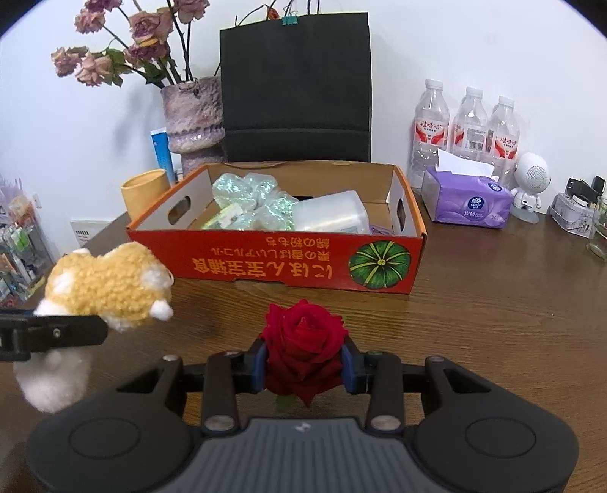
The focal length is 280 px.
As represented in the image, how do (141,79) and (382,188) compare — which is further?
(141,79)

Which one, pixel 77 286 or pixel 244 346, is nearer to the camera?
pixel 77 286

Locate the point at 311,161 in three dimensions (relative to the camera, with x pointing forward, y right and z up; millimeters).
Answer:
(431, 13, 182)

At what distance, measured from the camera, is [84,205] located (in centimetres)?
87.3

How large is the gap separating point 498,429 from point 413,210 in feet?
0.881

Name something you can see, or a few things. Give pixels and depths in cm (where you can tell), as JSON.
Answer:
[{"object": "clear plastic tub", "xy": [331, 216]}, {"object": "plush toy", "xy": [110, 286], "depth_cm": 13.8}, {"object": "purple tissue pack", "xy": [468, 203], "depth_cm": 37.3}, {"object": "box", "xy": [272, 261], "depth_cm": 28.2}, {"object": "black paper bag", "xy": [296, 87], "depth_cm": 37.7}]

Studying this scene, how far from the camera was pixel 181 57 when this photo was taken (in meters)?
0.462

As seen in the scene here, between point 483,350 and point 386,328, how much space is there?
0.101m

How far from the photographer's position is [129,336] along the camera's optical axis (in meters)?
0.252

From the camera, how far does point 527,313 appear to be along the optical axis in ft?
0.810

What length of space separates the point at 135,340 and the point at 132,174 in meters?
0.701

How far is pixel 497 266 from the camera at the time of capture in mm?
316

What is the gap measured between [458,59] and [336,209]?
0.411 m

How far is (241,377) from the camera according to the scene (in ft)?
0.311

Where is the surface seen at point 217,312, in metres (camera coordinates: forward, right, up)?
(0.278, -0.088, -0.039)

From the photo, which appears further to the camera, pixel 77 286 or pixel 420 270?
pixel 420 270

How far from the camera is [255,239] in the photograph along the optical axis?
0.875 ft

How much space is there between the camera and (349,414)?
18.8 cm
